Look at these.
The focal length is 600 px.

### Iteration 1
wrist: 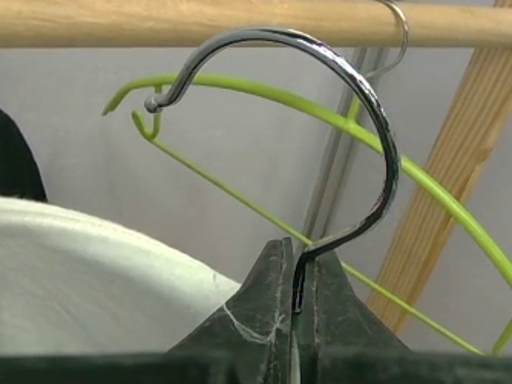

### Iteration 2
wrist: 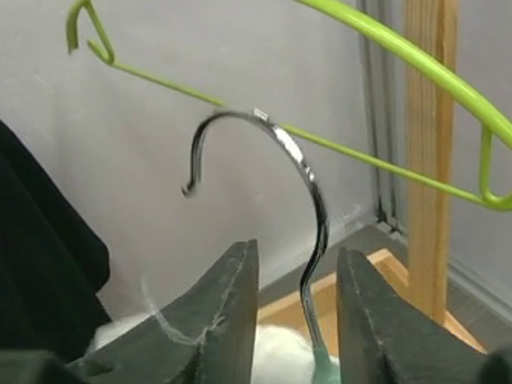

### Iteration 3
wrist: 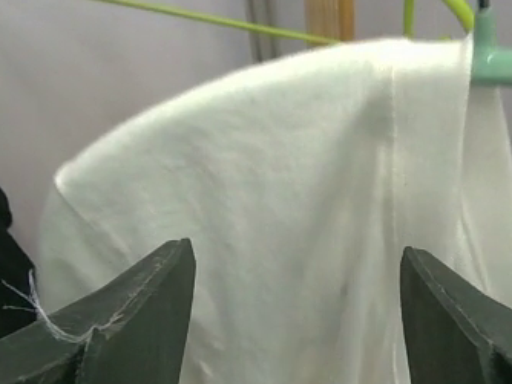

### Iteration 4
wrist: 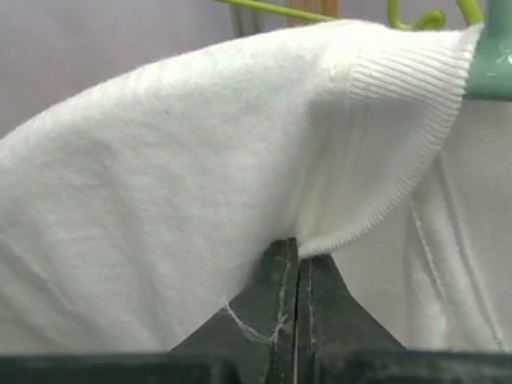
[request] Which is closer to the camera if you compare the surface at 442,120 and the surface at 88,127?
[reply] the surface at 442,120
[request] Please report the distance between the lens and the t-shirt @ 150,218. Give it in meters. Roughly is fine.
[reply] ~0.14 metres
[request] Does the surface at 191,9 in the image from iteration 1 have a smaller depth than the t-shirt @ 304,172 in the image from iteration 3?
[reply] no
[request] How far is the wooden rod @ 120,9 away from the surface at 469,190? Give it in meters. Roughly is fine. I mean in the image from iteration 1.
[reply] ~0.34 metres
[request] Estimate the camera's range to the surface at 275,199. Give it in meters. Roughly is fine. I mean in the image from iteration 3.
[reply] ~0.19 metres
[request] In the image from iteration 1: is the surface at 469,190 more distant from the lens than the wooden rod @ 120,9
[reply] yes
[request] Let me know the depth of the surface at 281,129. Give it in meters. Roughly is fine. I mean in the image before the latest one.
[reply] ~0.17 metres
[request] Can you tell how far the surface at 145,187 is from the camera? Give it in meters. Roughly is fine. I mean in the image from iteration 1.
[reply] ~0.68 metres
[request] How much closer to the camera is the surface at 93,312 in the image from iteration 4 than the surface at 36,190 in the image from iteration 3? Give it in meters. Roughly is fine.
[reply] 0.50 metres
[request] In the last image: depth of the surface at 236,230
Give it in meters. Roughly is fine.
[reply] ~0.13 metres
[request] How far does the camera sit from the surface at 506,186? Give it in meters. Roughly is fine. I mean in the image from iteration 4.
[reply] ~0.12 metres
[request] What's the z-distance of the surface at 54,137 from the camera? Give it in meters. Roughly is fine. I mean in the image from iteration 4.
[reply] ~0.15 metres
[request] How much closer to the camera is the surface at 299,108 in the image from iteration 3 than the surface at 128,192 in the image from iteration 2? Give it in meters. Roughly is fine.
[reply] 0.51 metres
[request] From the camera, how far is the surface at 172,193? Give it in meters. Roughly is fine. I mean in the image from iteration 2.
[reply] ~0.71 metres
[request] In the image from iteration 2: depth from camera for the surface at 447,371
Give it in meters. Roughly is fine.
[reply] ~0.07 metres
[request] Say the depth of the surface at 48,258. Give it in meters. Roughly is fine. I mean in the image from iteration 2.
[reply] ~0.49 metres
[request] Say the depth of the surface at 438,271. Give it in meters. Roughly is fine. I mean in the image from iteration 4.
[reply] ~0.13 metres
